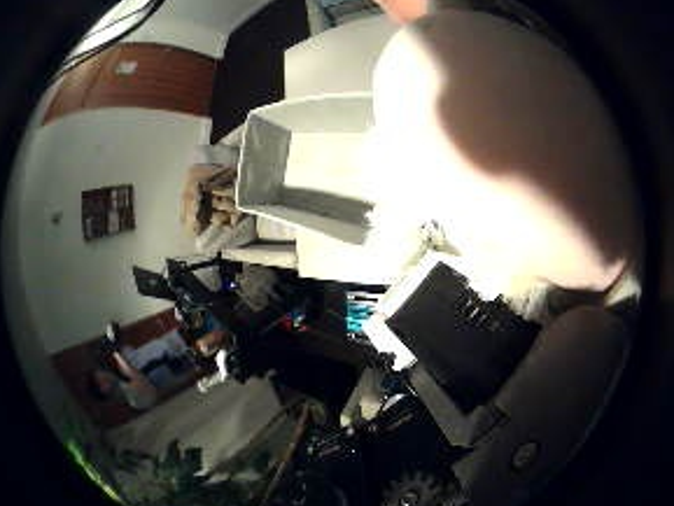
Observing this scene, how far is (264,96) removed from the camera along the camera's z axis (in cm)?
133.3

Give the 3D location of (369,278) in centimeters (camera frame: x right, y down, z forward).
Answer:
(8.1, 6.3, 43.0)

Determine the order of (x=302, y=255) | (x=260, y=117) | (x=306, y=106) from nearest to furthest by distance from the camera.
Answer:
(x=306, y=106) < (x=260, y=117) < (x=302, y=255)

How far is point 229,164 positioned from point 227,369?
1089 mm

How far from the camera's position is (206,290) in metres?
0.85

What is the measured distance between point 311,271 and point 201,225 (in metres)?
0.69

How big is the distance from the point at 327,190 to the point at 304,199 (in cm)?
7.3

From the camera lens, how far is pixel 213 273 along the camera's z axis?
2.17 metres

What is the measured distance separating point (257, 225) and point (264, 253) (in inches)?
12.34

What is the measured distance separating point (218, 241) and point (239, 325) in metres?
0.50

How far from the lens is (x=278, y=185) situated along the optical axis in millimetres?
458

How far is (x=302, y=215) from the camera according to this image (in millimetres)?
382

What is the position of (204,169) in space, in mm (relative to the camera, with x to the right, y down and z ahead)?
(-722, -469, 746)

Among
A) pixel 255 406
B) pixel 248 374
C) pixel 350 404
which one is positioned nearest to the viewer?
pixel 248 374

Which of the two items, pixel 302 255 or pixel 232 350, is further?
pixel 232 350

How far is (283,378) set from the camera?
1.23 meters

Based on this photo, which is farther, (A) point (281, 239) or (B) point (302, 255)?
(A) point (281, 239)

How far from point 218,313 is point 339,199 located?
780 millimetres

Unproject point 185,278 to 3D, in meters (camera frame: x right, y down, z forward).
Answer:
(-0.958, 0.167, 0.872)

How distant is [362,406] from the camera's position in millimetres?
933

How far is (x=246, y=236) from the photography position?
1006 millimetres

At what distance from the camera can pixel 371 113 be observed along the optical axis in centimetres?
25.6

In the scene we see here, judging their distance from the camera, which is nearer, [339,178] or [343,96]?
[343,96]
